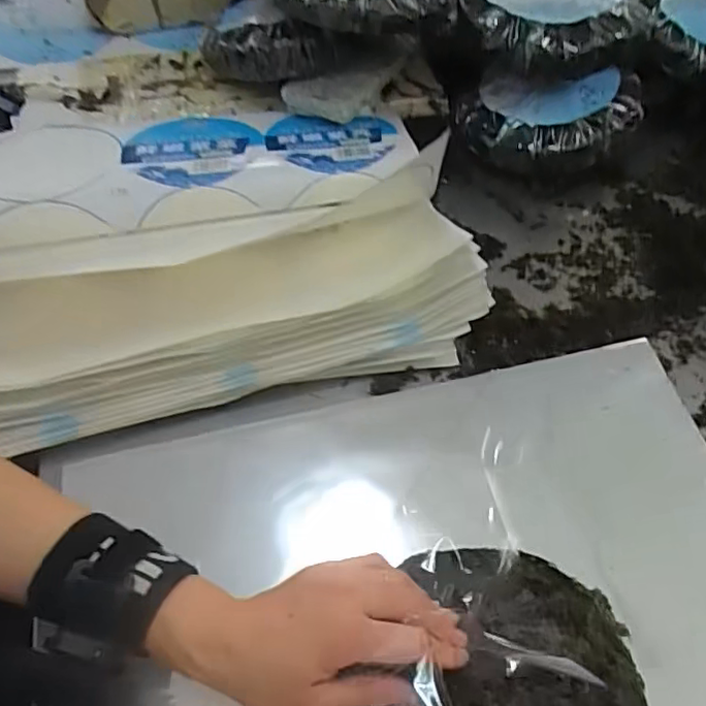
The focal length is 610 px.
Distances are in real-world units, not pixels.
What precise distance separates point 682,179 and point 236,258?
1.601ft

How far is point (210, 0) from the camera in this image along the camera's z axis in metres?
0.737

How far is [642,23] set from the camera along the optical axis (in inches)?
23.88

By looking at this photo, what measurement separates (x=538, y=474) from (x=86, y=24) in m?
0.726

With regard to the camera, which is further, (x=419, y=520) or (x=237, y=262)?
(x=237, y=262)

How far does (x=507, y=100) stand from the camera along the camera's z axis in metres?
0.676

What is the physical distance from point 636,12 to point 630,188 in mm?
167

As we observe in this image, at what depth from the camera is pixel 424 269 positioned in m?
0.497

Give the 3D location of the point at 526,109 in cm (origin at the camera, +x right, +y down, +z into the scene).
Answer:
(18.8, -25.7, 64.9)

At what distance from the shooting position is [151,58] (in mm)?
741

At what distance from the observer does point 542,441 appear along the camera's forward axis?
483 millimetres

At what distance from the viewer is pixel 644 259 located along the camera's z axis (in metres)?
0.596

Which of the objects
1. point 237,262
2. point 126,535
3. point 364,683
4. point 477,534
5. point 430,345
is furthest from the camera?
point 237,262

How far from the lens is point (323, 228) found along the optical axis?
0.581 metres

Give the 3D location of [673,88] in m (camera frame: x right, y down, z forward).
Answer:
(0.367, -0.299, 0.679)

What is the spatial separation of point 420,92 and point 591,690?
62.2 cm

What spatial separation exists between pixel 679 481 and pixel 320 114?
49.2cm

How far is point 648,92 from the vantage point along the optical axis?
685 millimetres

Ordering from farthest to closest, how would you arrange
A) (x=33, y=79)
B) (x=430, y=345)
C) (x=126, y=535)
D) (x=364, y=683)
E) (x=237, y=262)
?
(x=33, y=79), (x=237, y=262), (x=430, y=345), (x=126, y=535), (x=364, y=683)

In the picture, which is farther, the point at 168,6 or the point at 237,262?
the point at 168,6

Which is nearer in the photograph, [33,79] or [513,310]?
[513,310]

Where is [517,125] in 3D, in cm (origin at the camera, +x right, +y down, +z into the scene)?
(17.7, -23.9, 64.5)

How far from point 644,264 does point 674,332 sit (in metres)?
0.084
